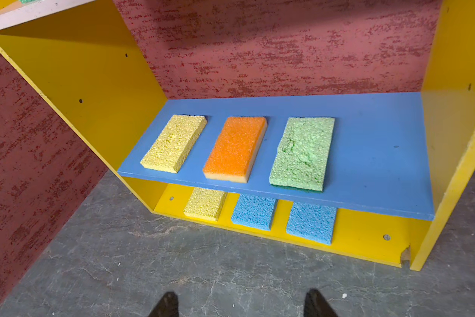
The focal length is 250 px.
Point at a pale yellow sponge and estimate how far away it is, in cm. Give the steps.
Location: (164, 158)
Edge pixels: (156, 170), (193, 115)
Span in pixels = sqrt((193 - 156)^2 + (170 - 115)^2) = 66 px
Actual span: about 12.2 cm
Distance = focal length * actual span / span in pixels = 250 * 12.2 / 66 = 46.2 cm
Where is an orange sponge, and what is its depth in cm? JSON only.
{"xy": [230, 161], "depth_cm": 38.1}
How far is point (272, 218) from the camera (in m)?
0.467
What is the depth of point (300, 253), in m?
0.432
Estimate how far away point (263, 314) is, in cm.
39.2
